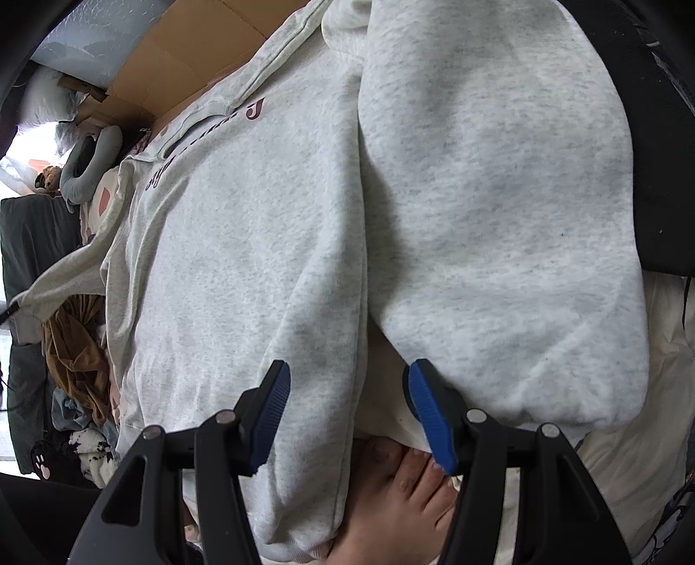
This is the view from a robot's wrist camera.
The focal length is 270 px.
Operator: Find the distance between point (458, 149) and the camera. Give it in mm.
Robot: 103 mm
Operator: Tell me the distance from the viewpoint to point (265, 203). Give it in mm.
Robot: 205 mm
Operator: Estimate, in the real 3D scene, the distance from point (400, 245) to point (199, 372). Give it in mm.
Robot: 220 mm
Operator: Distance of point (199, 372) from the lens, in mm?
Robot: 226 mm
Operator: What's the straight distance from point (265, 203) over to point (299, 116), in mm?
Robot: 91 mm
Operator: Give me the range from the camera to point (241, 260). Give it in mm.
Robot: 213 mm
